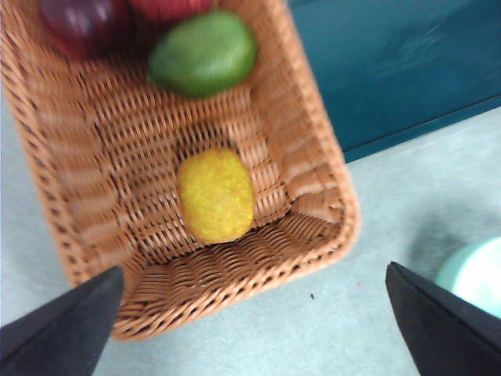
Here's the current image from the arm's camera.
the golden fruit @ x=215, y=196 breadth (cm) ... 5
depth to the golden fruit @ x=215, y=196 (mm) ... 247
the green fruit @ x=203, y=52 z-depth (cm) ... 25
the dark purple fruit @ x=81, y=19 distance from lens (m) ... 0.24
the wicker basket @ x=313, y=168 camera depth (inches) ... 11
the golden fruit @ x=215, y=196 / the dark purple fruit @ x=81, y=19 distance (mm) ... 147
